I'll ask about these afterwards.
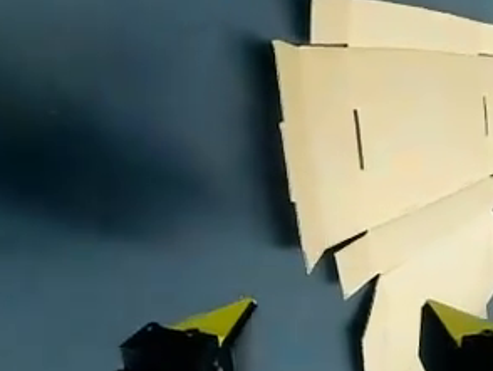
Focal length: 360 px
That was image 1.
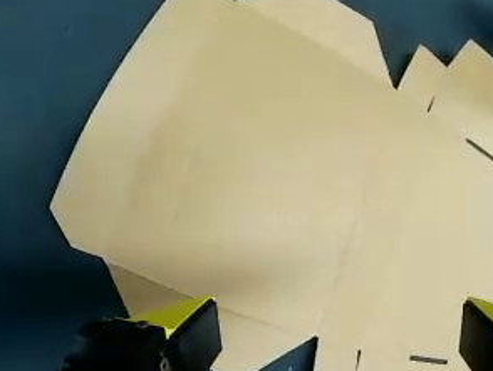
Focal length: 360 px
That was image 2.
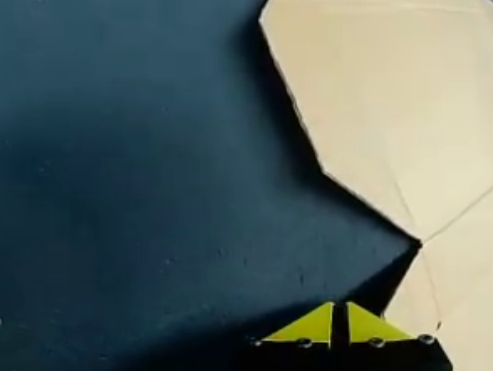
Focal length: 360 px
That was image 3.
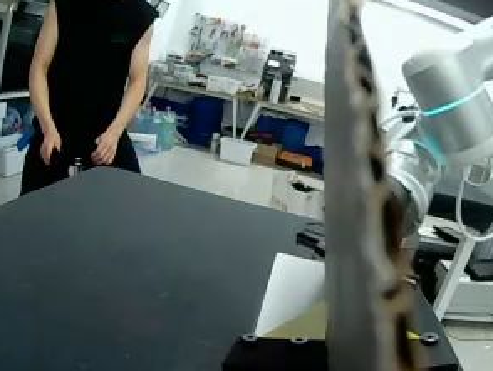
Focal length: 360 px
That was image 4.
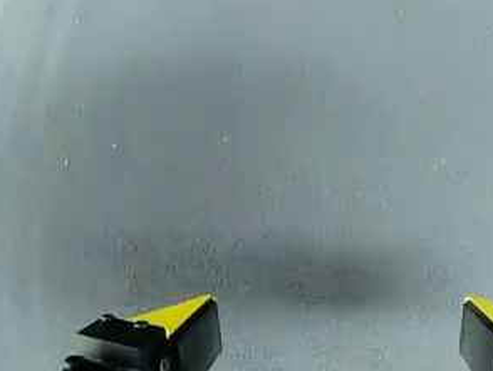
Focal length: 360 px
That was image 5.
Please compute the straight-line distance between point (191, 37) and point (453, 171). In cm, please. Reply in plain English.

From point (191, 37) to point (453, 171) it is 12.7 cm.

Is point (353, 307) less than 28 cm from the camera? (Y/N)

Y

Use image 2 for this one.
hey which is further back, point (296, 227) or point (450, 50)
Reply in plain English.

Between point (296, 227) and point (450, 50), the greater distance from the camera belongs to point (450, 50).

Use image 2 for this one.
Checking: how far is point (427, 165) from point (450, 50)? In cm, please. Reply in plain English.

The estimated distance from point (450, 50) to point (427, 165) is 12.3 cm.

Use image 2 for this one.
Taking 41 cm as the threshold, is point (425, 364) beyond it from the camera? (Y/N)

N

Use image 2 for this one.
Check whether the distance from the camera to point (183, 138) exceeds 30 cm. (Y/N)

N

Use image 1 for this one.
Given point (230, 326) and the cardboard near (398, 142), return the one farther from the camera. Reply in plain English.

Between point (230, 326) and the cardboard near (398, 142), the greater distance from the camera belongs to the cardboard near (398, 142).

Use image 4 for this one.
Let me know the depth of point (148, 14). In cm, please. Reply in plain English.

Looking through the camera, point (148, 14) is about 122.3 cm away.

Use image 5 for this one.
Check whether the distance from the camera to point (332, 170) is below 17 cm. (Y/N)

Y

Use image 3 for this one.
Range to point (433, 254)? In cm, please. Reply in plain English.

The depth at point (433, 254) is 13.1 cm.

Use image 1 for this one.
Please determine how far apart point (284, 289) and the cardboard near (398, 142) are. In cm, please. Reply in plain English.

Taking depth into account, point (284, 289) and the cardboard near (398, 142) are 14.4 cm apart.

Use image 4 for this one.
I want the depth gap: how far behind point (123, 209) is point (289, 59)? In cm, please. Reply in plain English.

The depth gap between point (123, 209) and the farther point (289, 59) is 355.7 cm.

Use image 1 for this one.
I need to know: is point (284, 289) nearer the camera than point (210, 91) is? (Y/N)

N

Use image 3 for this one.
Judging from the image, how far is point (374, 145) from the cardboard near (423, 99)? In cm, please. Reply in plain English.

The direct distance between point (374, 145) and the cardboard near (423, 99) works out to 4.8 cm.

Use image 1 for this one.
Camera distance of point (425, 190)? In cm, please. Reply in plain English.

In camera coordinates, point (425, 190) has a depth of 27.8 cm.

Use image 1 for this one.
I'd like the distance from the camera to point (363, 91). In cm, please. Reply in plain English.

The distance from the camera to point (363, 91) is 24.0 cm.

